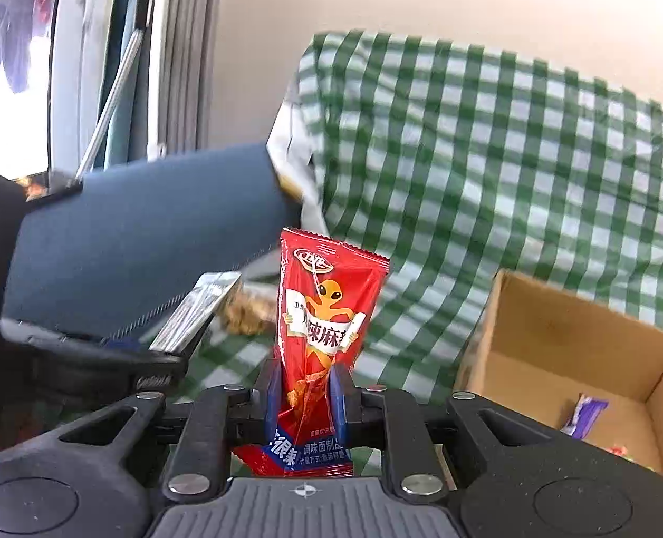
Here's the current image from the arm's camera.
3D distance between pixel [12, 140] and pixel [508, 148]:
1.825m
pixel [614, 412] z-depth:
0.358m
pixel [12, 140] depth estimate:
1.229m
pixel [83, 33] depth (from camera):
0.772m
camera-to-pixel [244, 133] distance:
1.016m
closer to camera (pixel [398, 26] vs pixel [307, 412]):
pixel [307, 412]
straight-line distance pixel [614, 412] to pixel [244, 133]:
1.026m
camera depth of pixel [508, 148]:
0.601m
